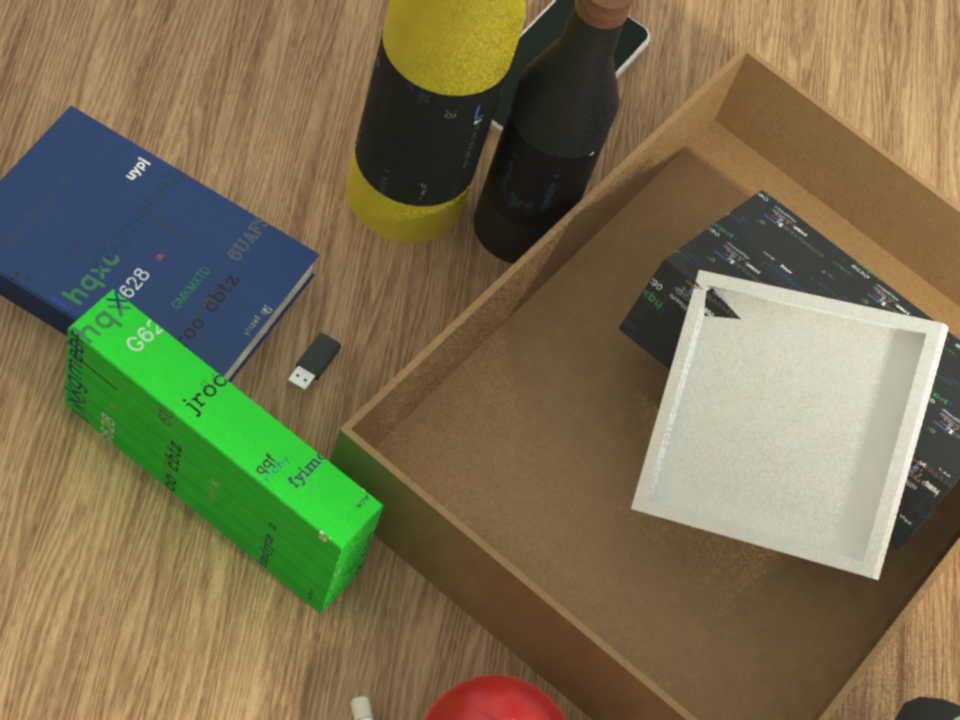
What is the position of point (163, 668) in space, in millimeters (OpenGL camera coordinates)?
(-171, -167, -1099)

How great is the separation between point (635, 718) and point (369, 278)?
0.327m

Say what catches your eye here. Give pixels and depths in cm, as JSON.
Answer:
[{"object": "tray", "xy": [791, 422], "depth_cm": 112.1}, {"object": "bottle", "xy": [552, 132], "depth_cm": 116.5}]

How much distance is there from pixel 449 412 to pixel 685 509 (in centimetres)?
16.1

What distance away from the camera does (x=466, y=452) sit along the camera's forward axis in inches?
47.25

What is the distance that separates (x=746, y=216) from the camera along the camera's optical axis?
4.078ft

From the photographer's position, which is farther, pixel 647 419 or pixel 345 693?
pixel 647 419

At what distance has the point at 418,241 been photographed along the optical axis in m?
1.273

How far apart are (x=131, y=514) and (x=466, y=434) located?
203 mm

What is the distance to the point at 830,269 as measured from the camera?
1.242 meters

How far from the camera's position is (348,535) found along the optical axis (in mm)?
1065

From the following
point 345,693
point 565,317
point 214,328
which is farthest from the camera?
point 565,317

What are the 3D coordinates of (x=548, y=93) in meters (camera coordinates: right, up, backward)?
(0.039, 0.151, -1.153)

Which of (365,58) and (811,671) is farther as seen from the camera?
(365,58)

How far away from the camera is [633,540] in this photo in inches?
46.94

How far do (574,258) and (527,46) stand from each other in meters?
0.166

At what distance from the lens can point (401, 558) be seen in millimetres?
1160

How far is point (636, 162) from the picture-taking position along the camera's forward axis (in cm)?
125.6
